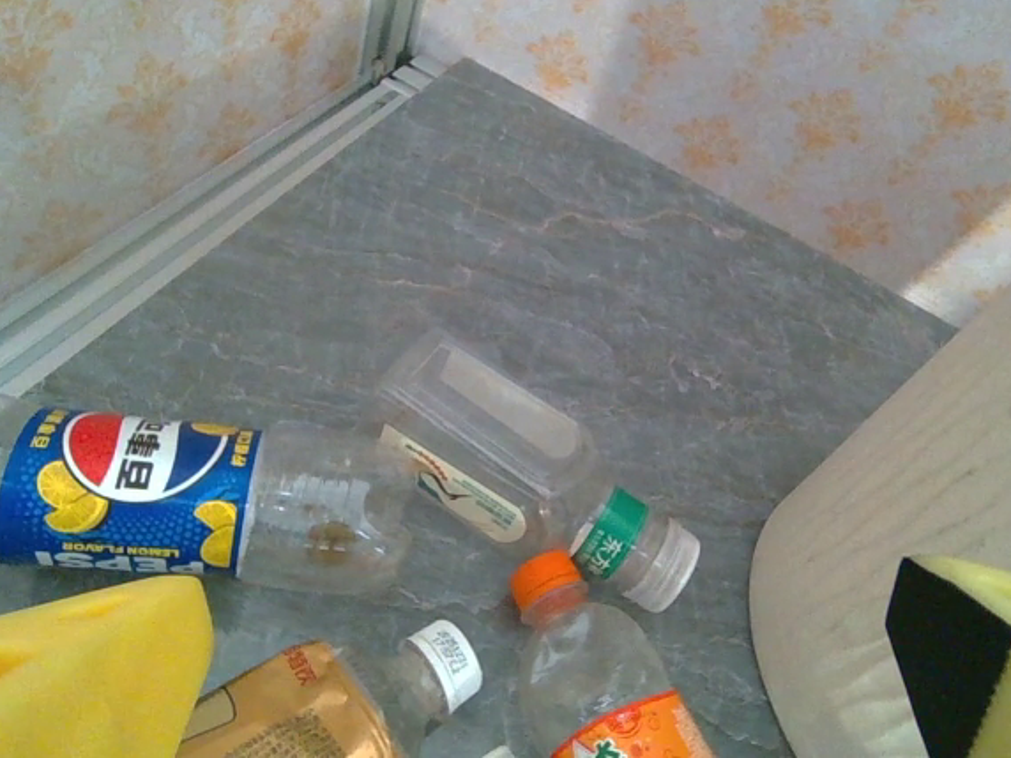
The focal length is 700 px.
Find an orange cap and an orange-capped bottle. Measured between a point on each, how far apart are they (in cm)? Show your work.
Orange cap: at (552, 571), depth ≈ 29.8 cm
Orange-capped bottle: at (600, 697), depth ≈ 25.8 cm
Gap in the image plane ≈ 3.8 cm
Depth gap = 29.8 − 25.8 = 4.0 cm
Distance = √(gap in the image plane² + depth gap²) = √(3.8² + 4.0²) = 5.5 cm
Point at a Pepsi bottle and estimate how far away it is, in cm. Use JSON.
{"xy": [292, 506], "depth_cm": 25.7}
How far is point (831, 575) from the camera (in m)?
0.301
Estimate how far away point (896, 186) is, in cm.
54.7
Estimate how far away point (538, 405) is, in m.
0.324
